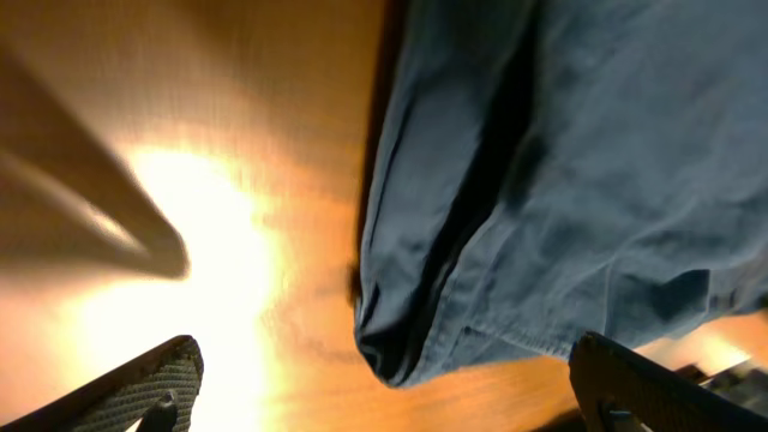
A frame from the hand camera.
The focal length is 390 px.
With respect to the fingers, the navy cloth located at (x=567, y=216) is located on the right.
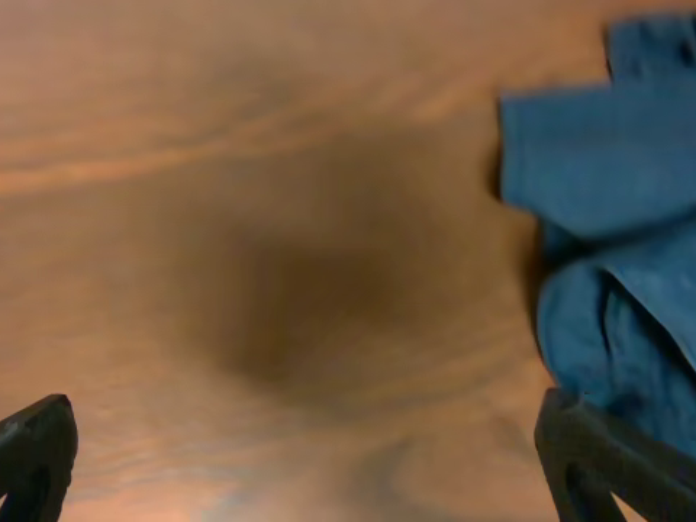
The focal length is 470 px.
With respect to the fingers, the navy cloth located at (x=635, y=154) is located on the right.
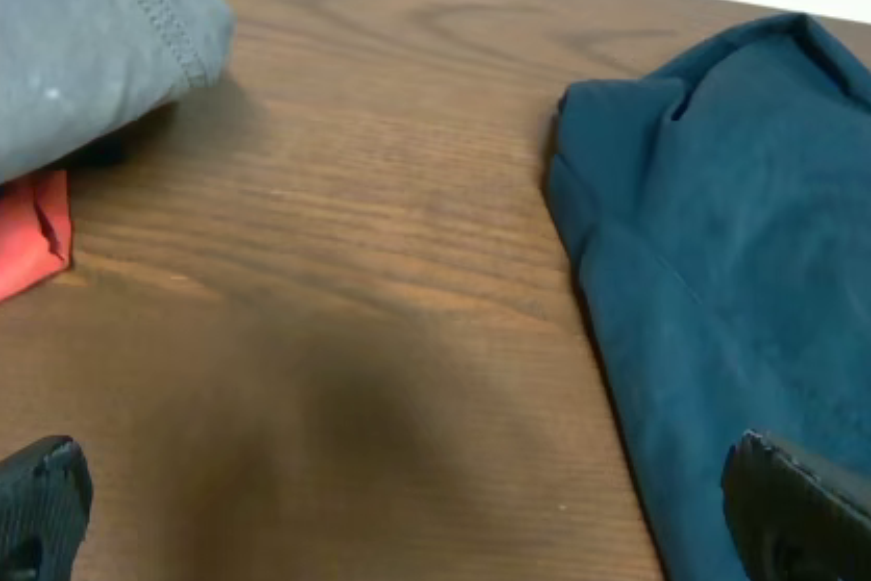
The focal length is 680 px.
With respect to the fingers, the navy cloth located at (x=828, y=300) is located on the right.
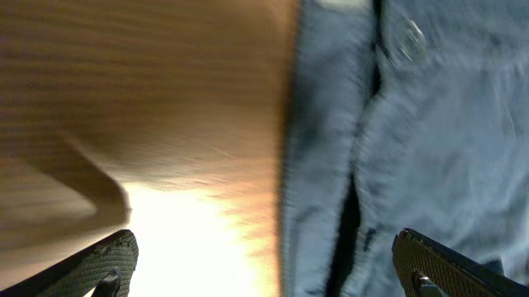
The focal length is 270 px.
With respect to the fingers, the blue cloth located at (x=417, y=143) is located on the right.
